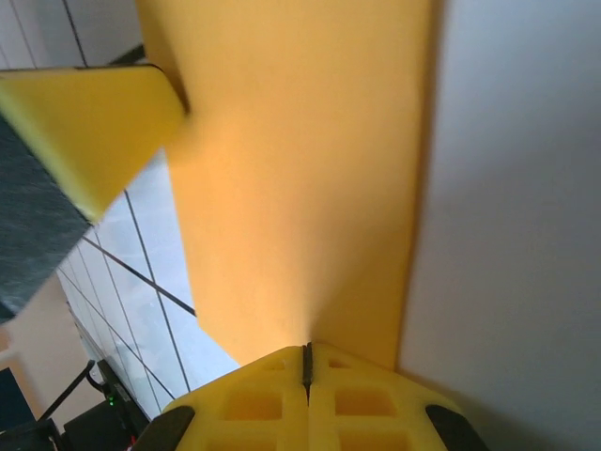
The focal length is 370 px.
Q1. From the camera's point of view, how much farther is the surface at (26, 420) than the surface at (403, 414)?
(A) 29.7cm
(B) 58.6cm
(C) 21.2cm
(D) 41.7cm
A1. B

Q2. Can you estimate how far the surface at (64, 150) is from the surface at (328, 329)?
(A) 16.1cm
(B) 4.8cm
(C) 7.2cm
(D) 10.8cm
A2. C

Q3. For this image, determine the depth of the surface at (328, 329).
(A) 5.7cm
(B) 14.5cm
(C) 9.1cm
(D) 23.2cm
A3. C

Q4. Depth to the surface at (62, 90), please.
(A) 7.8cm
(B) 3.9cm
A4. A

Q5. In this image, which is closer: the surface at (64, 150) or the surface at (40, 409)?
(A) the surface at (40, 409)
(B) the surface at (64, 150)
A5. B

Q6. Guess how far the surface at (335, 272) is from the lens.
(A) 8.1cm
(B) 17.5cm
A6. A

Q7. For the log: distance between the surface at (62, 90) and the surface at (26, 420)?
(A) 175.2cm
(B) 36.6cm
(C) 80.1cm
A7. C

